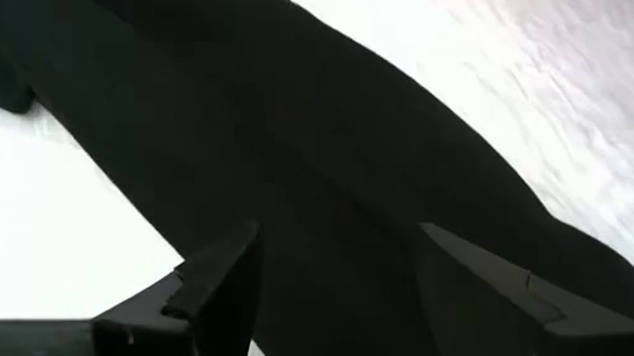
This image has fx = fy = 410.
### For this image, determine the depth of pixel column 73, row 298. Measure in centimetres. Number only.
21.5

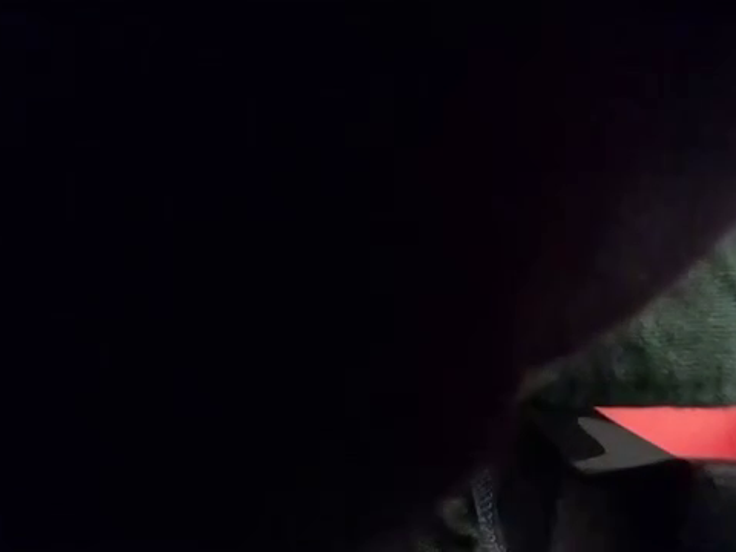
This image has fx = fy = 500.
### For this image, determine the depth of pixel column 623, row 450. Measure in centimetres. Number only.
5.9

